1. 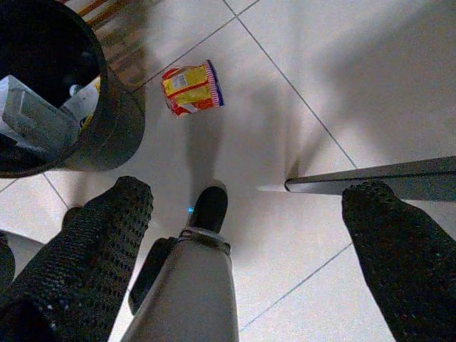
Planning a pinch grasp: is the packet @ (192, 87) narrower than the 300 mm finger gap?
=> yes
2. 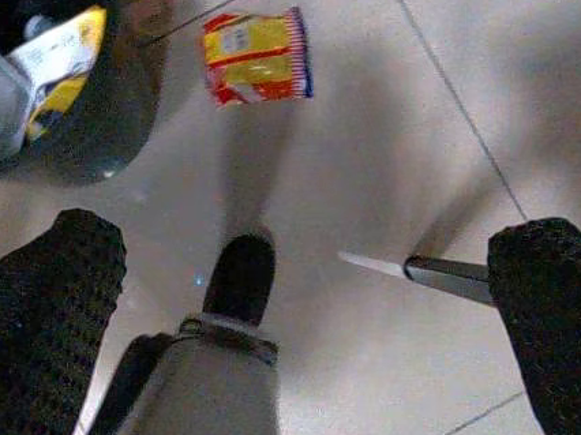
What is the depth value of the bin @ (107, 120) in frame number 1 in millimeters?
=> Maybe 413 mm.
